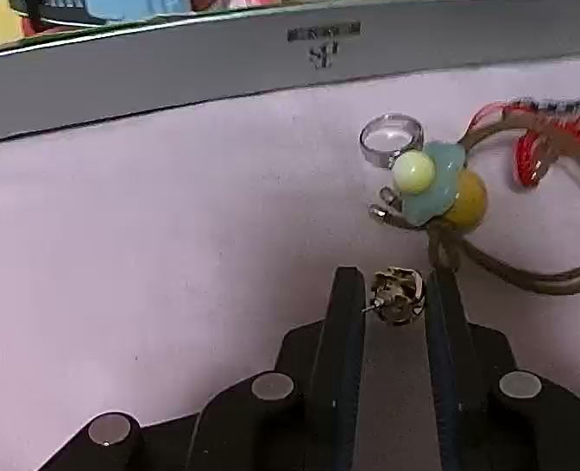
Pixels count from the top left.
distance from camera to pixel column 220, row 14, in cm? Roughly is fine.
14 cm.
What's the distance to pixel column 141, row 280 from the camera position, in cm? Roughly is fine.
It's about 14 cm away.
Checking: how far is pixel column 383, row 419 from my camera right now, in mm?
Approximately 120 mm.
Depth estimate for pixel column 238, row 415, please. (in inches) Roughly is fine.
I'd estimate 3 in.
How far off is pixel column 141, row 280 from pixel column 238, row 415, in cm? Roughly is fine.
~7 cm
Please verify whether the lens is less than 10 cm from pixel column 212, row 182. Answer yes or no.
No.
